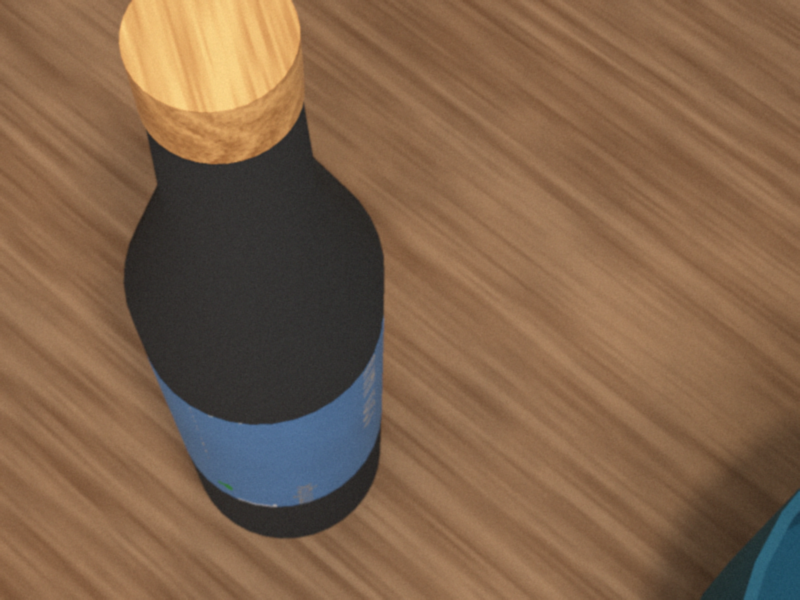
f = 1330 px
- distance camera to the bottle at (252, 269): 27cm.
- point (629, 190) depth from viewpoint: 47cm.
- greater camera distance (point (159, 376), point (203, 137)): Point (159, 376).
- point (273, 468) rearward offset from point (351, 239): 6cm.
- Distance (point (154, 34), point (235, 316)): 7cm.
